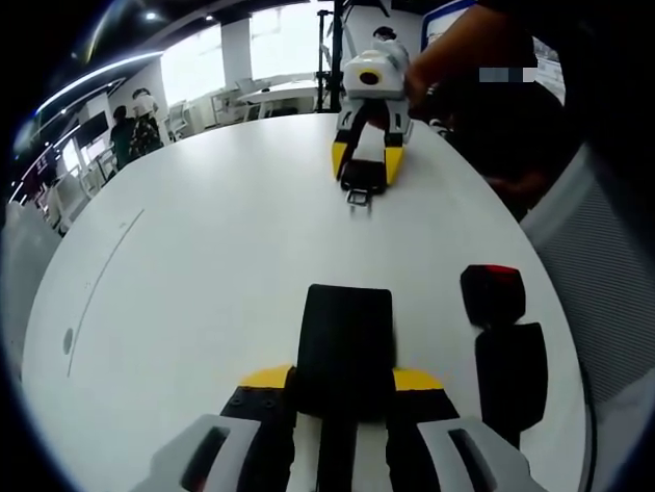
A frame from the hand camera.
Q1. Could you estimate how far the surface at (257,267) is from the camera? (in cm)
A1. Approx. 18.0 centimeters.

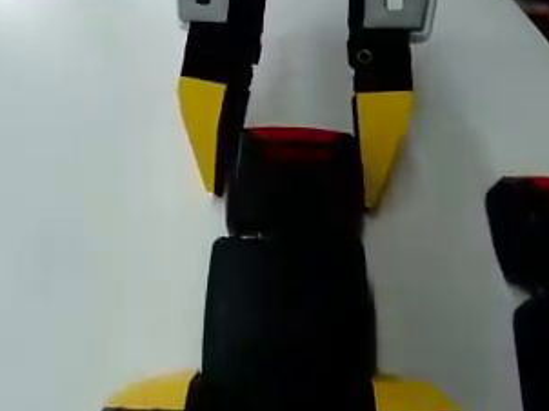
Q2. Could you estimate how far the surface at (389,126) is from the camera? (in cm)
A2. Approx. 13.2 centimeters.

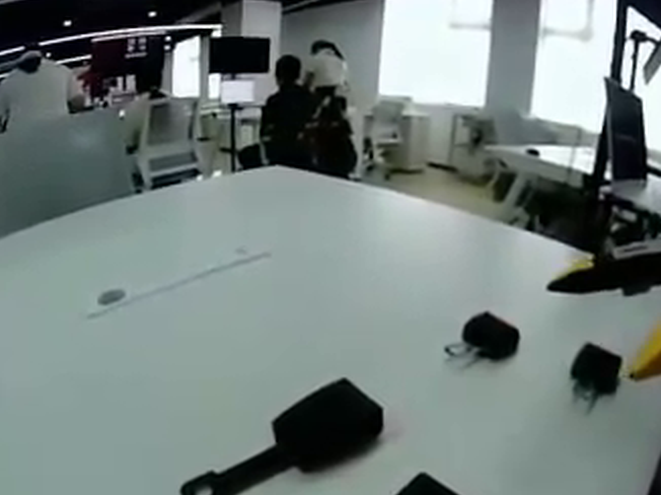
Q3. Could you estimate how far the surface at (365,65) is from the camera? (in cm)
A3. Approx. 543.8 centimeters.

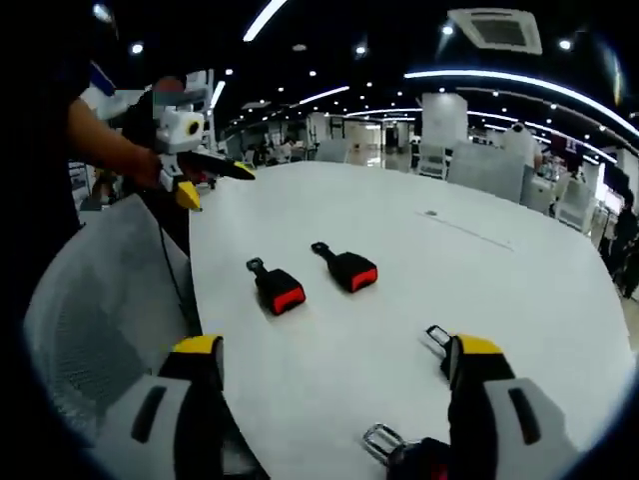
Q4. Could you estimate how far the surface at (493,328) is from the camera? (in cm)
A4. Approx. 21.1 centimeters.

